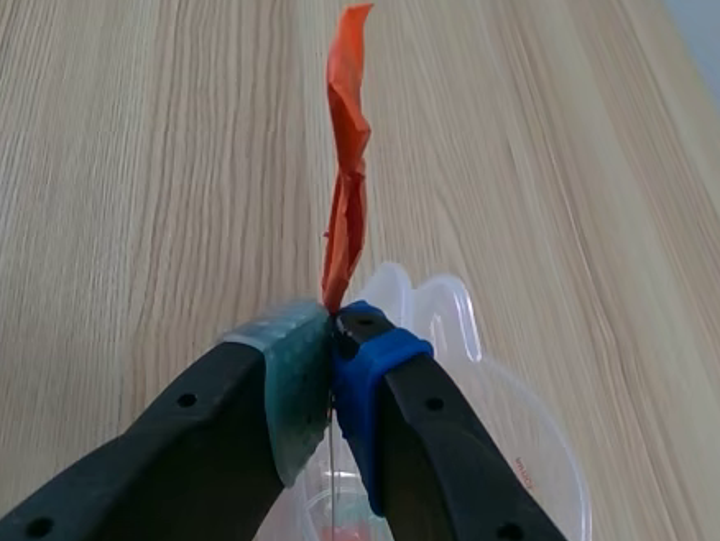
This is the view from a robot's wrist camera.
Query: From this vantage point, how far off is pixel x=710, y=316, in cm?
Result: 41.0 centimeters
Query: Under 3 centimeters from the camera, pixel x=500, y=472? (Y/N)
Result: N
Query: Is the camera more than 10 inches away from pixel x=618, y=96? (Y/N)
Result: Y
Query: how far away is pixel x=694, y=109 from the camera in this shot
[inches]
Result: 22.1 inches
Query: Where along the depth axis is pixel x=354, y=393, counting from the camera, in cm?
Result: 10.9 centimeters
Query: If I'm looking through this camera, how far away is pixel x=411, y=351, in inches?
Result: 4.1 inches
